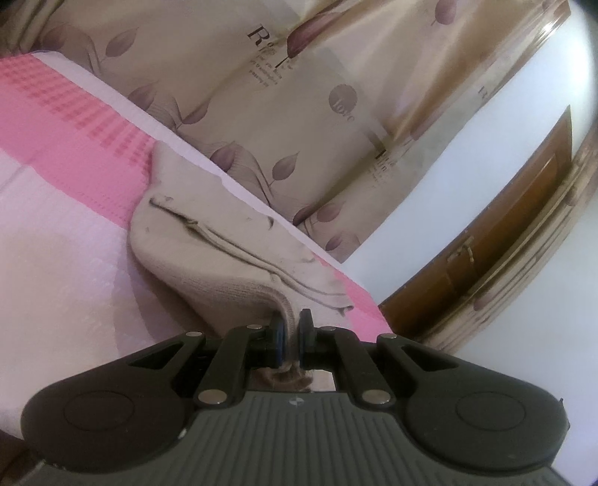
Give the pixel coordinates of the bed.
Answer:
[56, 262]

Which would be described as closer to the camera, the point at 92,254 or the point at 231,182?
the point at 92,254

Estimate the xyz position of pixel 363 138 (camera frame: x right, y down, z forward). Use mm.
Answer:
(182, -296, 706)

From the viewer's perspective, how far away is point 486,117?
2.518 feet

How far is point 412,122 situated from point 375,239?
0.441 m

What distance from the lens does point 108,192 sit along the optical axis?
0.838ft

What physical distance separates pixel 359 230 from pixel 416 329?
92.4 centimetres

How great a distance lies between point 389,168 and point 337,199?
17.2 cm

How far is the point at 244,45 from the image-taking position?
0.481 metres

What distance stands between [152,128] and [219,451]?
58.9cm

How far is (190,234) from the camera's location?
0.325 meters

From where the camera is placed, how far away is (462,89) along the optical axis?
1.998ft

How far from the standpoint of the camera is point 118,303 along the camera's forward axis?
183 mm

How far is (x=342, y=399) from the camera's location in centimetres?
5.9

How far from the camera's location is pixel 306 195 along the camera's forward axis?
30.65 inches

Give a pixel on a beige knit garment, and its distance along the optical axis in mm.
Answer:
(224, 262), 342 mm

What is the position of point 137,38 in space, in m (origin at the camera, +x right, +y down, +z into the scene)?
(-0.341, -0.445, 0.393)

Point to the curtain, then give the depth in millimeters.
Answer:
[299, 123], 640 millimeters

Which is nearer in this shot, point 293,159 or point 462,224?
point 293,159

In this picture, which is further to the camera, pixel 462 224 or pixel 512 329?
pixel 512 329
